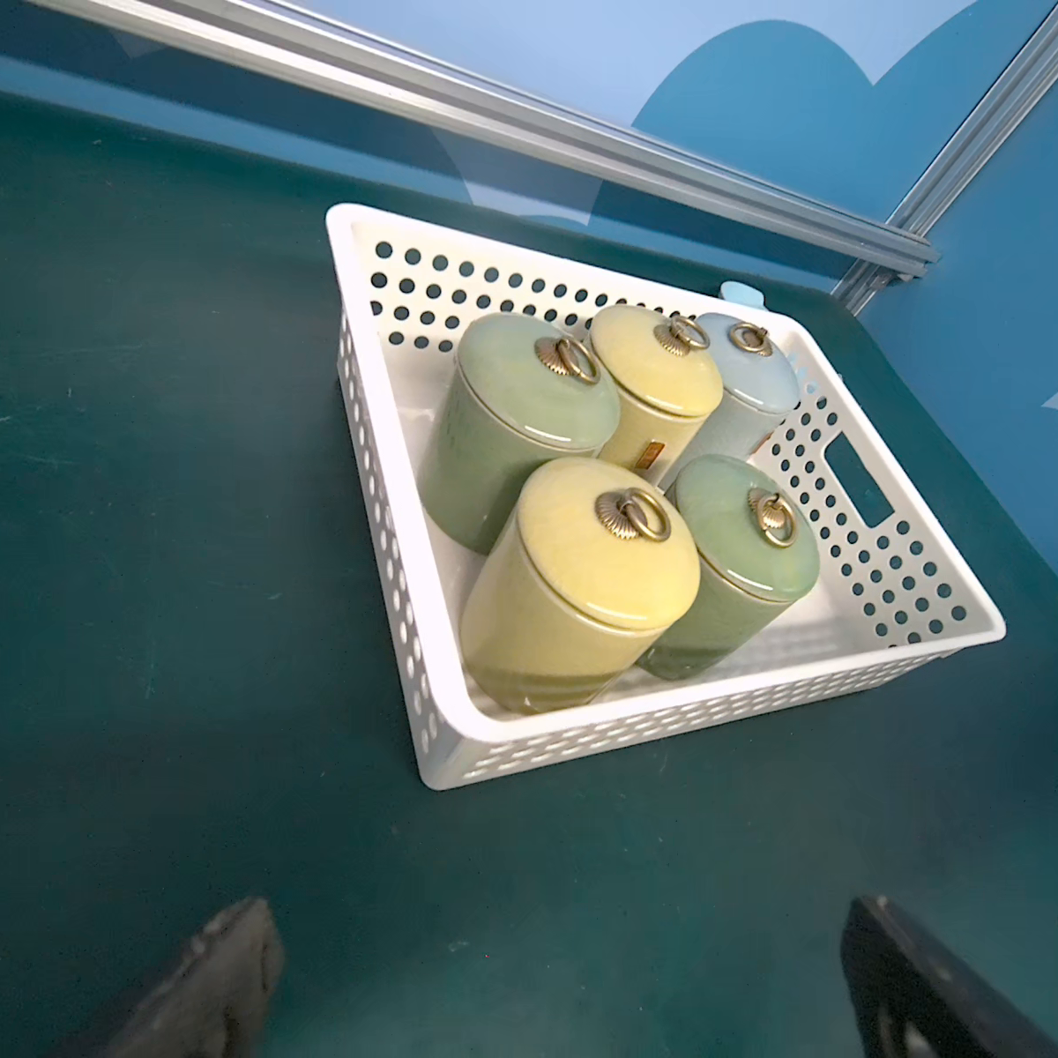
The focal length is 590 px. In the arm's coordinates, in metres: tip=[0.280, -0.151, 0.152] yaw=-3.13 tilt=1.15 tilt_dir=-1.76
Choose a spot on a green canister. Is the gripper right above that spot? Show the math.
Green canister: at (759, 563)
Going straight down, the gripper lands at: (394, 984)
Offset right in the picture ≈ 0.114 m
Offset up in the picture ≈ 0.136 m
Picture right, in the arm's axes = (cos(yaw), sin(yaw)) = (cos(-3.13), sin(-3.13)) = (-1.000, -0.012)
Picture up, in the arm's axes = (-sin(yaw), cos(yaw)) = (0.012, -1.000)
Move = offset right × picture right + offset up × picture up = 0.114 × (-1.000, -0.012) + 0.136 × (0.012, -1.000) = (-0.112, -0.137) m
Goal = tip + move = (0.280, -0.151) + (-0.112, -0.137) = (0.168, -0.288) m
Length of the move = √((-0.112)² + (-0.137)²) = 0.177 m
Lined up (within 0.02 m)? 0.177 ≥ 0.02, so no
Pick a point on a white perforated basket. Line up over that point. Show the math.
White perforated basket: at (424, 277)
Going straight down, the gripper lands at: (394, 984)
Offset right in the picture ≈ -0.043 m (measured parallel to the ground, though from here the point appears right of the landing spot)
Offset up in the picture ≈ 0.289 m
Picture right, in the arm's axes = (cos(yaw), sin(yaw)) = (cos(-3.13), sin(-3.13)) = (-1.000, -0.012)
Picture up, in the arm's axes = (-sin(yaw), cos(yaw)) = (0.012, -1.000)
Move = offset right × picture right + offset up × picture up = -0.043 × (-1.000, -0.012) + 0.289 × (0.012, -1.000) = (0.046, -0.288) m
Goal = tip + move = (0.280, -0.151) + (0.046, -0.288) = (0.326, -0.439) m
Length of the move = √(0.046² + (-0.288)²) = 0.292 m
Lined up before the move (within 0.02 m)? 0.292 ≥ 0.02, so no
